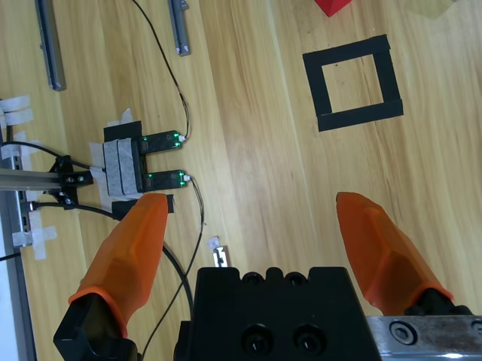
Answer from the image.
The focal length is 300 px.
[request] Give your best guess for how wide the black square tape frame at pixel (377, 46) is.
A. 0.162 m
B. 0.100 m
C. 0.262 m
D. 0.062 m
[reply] B
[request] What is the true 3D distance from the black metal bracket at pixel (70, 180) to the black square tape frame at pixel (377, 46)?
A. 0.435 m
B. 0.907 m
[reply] A
